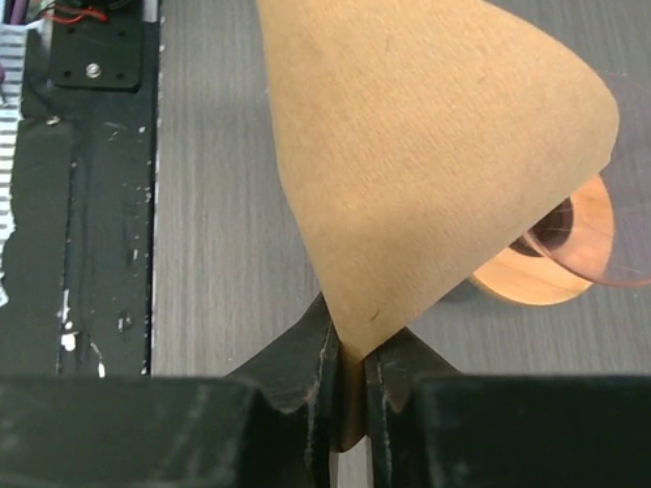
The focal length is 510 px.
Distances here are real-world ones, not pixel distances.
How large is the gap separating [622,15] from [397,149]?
0.613 meters

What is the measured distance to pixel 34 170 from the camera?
0.410m

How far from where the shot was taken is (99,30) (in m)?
0.439

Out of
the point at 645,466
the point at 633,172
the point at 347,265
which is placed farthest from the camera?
the point at 633,172

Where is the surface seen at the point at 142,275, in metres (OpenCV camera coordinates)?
(-0.141, 0.025, 0.408)

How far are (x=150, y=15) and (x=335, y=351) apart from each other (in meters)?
0.451

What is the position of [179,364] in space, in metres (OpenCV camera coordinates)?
(-0.110, 0.092, 0.398)

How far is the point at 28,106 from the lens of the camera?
420mm

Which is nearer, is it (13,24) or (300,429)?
(300,429)

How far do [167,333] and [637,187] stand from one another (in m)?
0.338

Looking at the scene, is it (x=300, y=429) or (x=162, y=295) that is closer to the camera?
(x=300, y=429)

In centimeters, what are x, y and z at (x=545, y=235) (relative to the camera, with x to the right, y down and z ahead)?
(13.7, -0.5, 30.7)

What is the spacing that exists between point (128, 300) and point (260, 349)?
0.107m

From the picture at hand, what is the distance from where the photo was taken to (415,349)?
9.4cm

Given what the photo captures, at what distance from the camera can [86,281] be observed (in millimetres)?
401

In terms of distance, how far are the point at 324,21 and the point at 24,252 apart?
39.4 cm

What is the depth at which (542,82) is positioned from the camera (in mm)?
72

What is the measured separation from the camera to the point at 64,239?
0.403 meters

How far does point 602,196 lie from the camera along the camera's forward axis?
296 mm

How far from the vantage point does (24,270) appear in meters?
0.394

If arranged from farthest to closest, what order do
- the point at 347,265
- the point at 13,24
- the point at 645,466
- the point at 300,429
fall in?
the point at 13,24
the point at 347,265
the point at 300,429
the point at 645,466

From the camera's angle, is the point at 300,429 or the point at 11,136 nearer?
the point at 300,429
